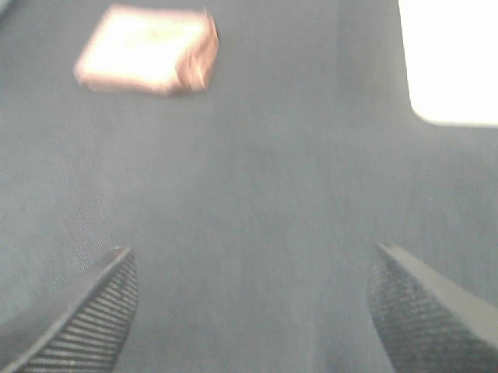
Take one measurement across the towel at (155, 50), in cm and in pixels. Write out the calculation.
True size ≈ 20.6 cm
Opposite edges: (84, 46), (217, 54)
Size in the image = √((217 − 84)² + (54 − 46)²) = 133 px
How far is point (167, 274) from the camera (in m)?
0.375
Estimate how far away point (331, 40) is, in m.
0.544
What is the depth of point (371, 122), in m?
0.458
